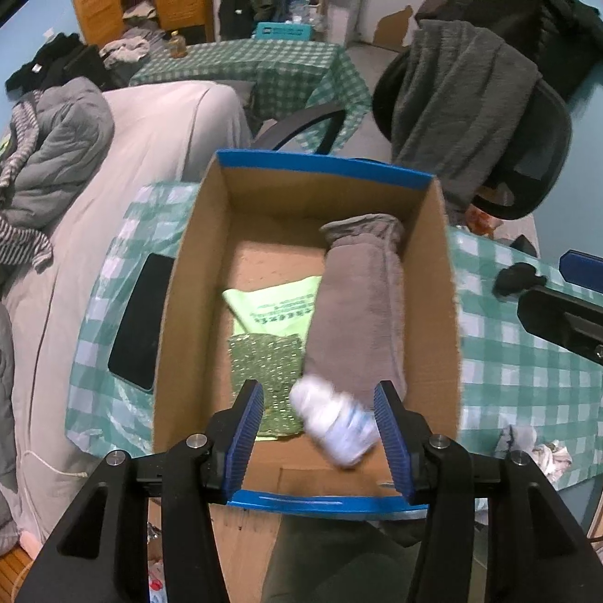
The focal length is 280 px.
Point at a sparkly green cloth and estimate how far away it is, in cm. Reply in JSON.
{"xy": [267, 367], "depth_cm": 27.6}
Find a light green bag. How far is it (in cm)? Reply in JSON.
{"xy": [277, 309], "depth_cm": 31.1}
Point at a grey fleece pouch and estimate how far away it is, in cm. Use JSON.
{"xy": [358, 316], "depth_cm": 26.6}
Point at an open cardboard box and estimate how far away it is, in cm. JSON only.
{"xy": [325, 165], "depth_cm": 25.0}
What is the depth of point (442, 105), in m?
0.439
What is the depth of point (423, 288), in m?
0.271
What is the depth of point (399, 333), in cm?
28.8
